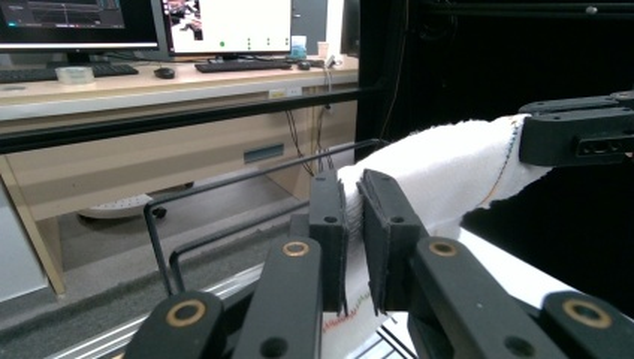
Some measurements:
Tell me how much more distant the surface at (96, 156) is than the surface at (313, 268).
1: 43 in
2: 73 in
1
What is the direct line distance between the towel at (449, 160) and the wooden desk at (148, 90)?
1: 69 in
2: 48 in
2
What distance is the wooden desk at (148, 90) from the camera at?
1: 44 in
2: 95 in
1
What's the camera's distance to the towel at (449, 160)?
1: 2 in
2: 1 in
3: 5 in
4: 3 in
3
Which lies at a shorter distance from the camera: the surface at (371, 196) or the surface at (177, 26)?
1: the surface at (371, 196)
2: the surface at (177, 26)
1
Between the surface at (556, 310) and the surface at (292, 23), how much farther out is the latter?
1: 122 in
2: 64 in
2
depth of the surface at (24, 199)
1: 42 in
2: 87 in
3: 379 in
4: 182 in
1
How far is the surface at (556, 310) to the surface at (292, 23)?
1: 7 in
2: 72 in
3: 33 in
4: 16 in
2
